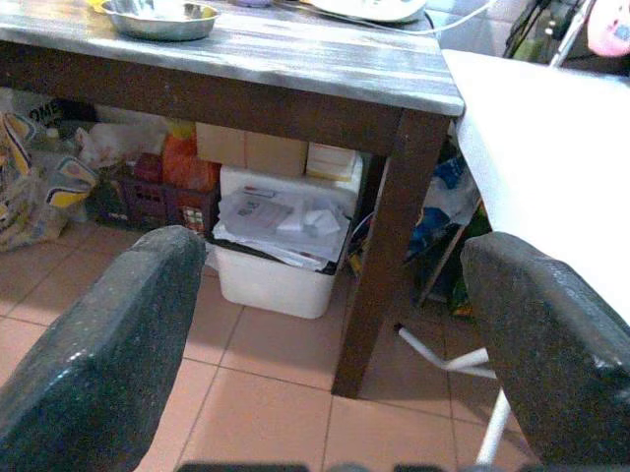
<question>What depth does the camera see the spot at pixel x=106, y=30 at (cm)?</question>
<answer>~54.4 centimeters.</answer>
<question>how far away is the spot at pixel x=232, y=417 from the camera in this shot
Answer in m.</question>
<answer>~0.867 meters.</answer>
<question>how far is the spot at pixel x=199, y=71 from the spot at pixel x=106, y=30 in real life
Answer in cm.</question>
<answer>~16.2 centimeters.</answer>
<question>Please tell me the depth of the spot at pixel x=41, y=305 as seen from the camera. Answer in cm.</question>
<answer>~102.5 centimeters.</answer>
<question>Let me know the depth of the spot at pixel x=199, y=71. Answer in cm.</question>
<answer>~49.8 centimeters.</answer>
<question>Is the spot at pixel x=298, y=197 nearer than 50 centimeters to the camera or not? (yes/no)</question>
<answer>No.</answer>
